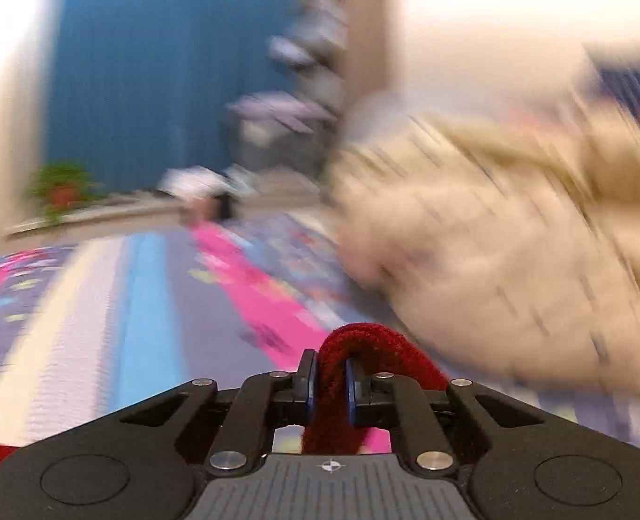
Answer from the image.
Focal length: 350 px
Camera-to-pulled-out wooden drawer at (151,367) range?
I don't see a pulled-out wooden drawer.

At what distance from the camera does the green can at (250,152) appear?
The camera can't see the green can from here.

